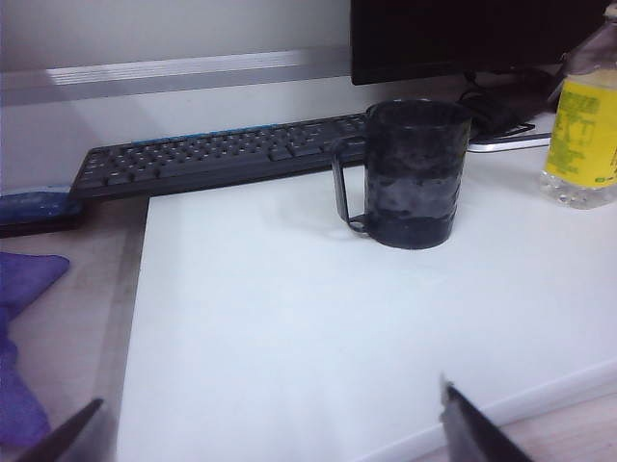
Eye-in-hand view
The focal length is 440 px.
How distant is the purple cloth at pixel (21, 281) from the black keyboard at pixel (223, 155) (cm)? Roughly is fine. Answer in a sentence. That's roughly 22 centimeters.
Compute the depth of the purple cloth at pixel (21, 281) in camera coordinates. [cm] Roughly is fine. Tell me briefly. Approximately 39 centimeters.
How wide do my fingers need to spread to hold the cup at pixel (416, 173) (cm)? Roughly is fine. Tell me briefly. Best guess: 10 centimeters.
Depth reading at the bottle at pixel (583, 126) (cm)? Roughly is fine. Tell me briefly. 36 centimeters.
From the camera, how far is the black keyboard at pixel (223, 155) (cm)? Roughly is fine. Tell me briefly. 48 centimeters, roughly.
